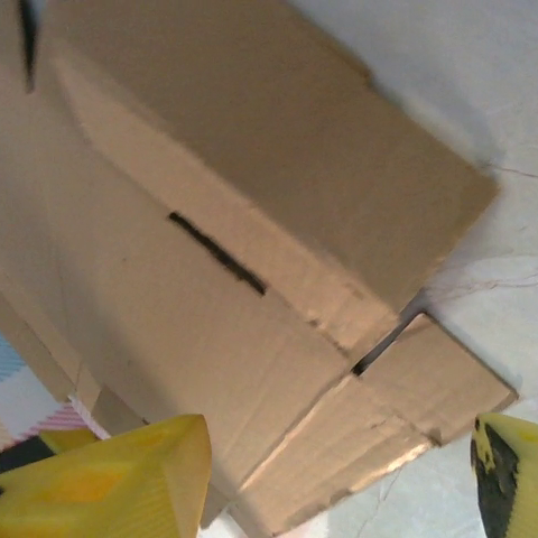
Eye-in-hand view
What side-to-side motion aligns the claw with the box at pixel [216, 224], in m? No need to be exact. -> 0.05 meters to the left
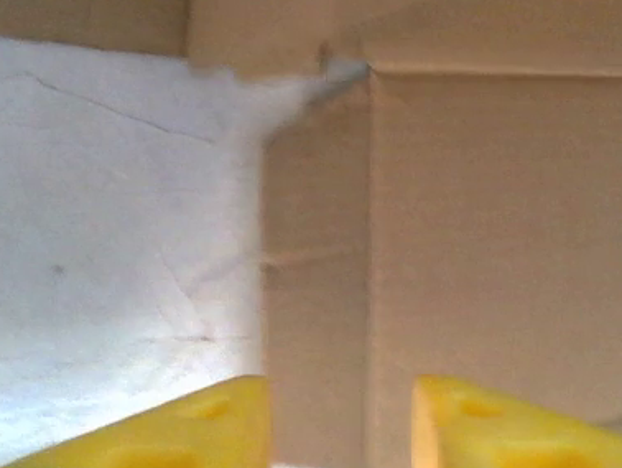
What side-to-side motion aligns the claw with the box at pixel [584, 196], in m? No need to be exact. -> 0.11 meters to the right
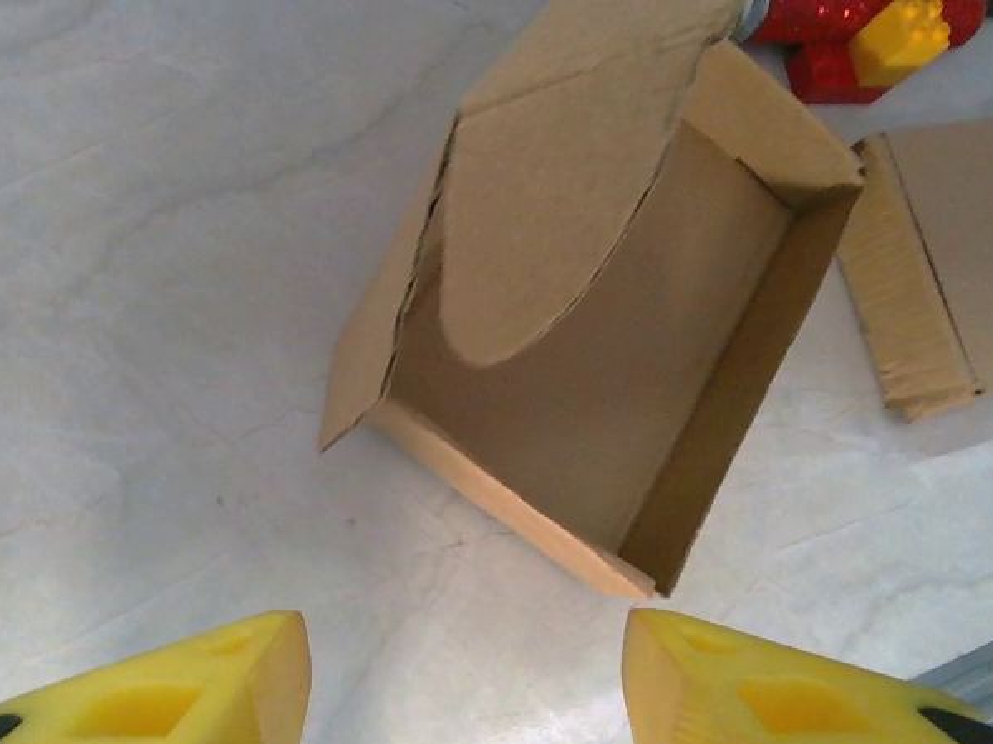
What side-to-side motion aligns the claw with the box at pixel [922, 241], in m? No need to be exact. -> 0.26 meters to the right
